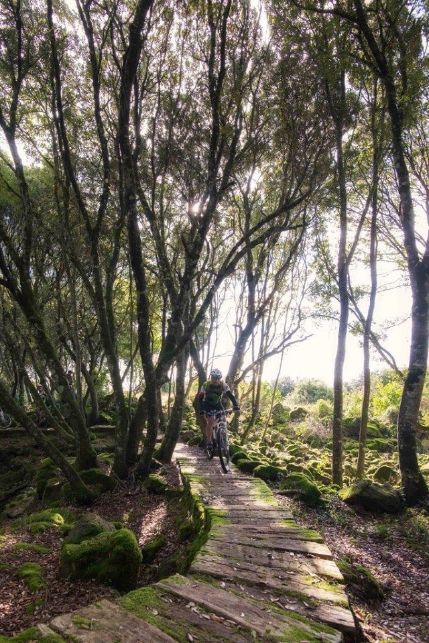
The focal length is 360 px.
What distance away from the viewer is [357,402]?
829 inches

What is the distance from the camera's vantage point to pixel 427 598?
155 inches

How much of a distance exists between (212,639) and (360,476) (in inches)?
309

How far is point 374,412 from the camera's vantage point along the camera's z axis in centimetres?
2012

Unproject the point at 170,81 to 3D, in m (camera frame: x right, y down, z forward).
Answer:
(-1.09, -5.96, 8.95)

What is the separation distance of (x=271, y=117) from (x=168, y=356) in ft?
23.1

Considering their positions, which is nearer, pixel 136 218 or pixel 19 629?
pixel 19 629

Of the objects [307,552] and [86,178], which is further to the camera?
[86,178]

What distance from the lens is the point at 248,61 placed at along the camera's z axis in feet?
28.5

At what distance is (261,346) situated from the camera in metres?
18.1

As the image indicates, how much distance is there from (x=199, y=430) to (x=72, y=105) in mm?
12115

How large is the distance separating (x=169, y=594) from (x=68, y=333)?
46.7 feet

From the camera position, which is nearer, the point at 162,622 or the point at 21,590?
the point at 162,622

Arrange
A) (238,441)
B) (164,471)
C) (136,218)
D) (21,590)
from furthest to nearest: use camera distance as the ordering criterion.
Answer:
1. (238,441)
2. (164,471)
3. (136,218)
4. (21,590)

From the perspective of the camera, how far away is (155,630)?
102 inches

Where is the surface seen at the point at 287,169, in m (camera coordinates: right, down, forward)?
(2.04, -4.26, 10.09)

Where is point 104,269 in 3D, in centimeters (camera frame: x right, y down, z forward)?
(-369, -175, 1207)

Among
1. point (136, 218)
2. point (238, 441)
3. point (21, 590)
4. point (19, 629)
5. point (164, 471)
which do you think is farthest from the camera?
point (238, 441)

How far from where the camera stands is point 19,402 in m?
18.5

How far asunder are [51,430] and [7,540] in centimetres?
939

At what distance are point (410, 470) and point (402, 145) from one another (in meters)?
6.60

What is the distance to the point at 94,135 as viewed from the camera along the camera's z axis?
32.5ft

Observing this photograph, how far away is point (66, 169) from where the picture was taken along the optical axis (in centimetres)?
748
